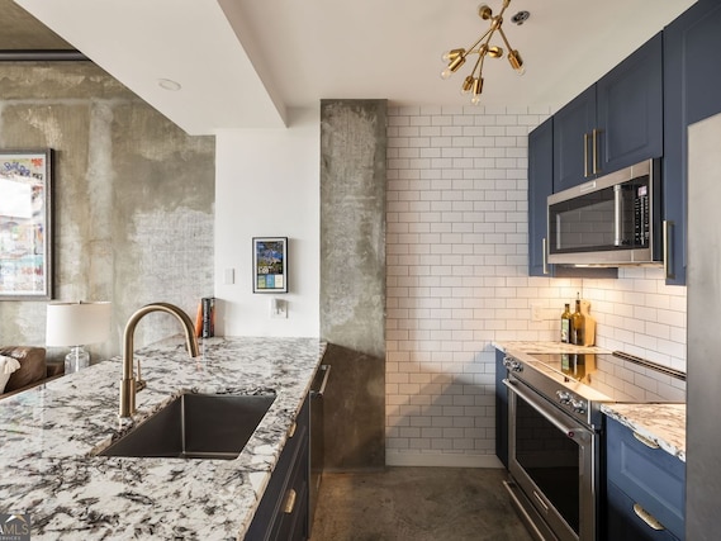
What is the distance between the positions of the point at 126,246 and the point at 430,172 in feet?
7.59

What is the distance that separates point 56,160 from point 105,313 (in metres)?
1.30

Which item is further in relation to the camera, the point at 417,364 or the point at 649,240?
the point at 417,364

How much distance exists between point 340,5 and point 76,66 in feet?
7.69

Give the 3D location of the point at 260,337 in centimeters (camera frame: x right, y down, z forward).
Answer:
(-71, 48, 263)

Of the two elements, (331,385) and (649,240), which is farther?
(331,385)

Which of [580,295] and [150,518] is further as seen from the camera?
[580,295]

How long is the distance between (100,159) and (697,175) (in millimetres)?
3343

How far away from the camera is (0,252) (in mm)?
2771

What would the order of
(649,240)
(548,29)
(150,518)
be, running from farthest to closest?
(548,29) > (649,240) > (150,518)

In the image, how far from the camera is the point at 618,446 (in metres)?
1.41

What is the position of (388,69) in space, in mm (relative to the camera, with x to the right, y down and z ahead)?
(162, -1174, 2181)

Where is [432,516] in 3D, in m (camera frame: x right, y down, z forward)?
(0.42, 1.43, 2.18)

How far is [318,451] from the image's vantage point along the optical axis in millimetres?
2094

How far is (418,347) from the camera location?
272 cm

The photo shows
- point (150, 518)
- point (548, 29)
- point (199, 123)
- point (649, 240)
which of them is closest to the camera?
point (150, 518)

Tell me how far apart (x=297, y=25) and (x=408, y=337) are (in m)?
2.01

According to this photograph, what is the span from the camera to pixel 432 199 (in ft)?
8.90

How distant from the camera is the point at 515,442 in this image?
2258 millimetres

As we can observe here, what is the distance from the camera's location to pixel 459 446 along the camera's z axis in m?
2.70

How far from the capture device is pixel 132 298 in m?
2.77

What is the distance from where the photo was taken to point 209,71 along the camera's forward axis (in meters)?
1.82

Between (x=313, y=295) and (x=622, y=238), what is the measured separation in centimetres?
181
